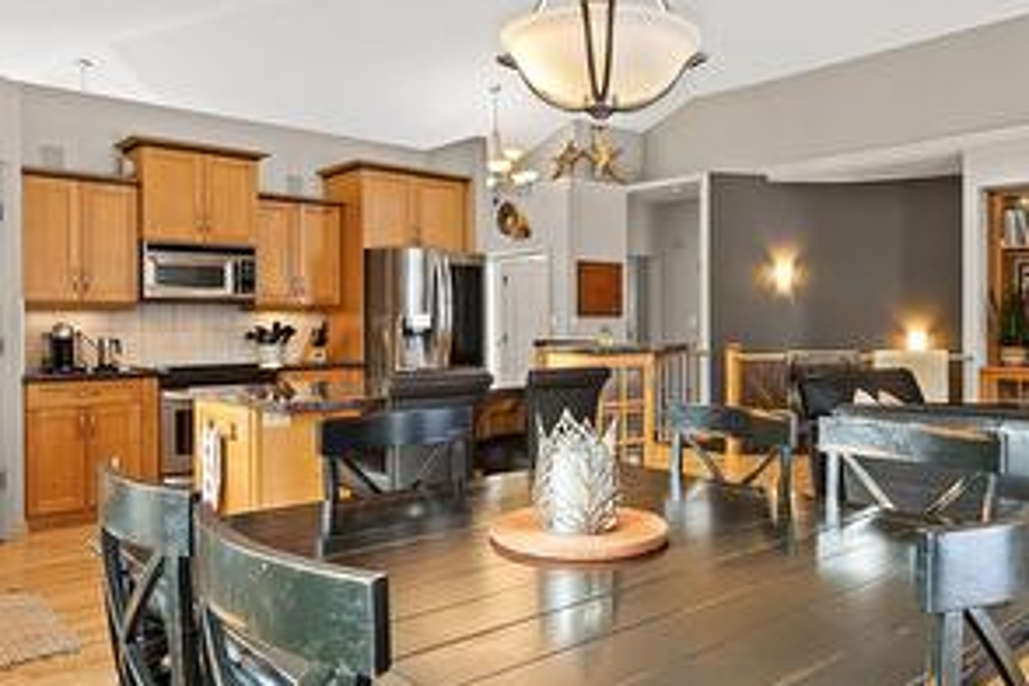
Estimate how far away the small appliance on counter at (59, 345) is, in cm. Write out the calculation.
Edges: (61, 321), (61, 375)
Physical span ≈ 33.9 cm
Span in the image = 375 − 321 = 54 px
Focal length ≈ 890 px
Distance = focal length × physical span ÷ span in the image = 890 × 33.9 ÷ 54 = 558.7 cm
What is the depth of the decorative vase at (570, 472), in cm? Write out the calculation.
Edges: (566, 408), (565, 536)
Physical span ≈ 26.7 cm
Span in the image = √((566 − 565)² + (536 − 408)²) = 128 px
Distance = focal length × physical span ÷ span in the image = 890 × 26.7 ÷ 128 = 185.6 cm
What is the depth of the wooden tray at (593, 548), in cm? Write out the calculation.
Edges: (486, 535), (670, 535)
Physical span ≈ 36.9 cm
Span in the image = 670 − 486 = 184 px
Distance = focal length × physical span ÷ span in the image = 890 × 36.9 ÷ 184 = 178.5 cm
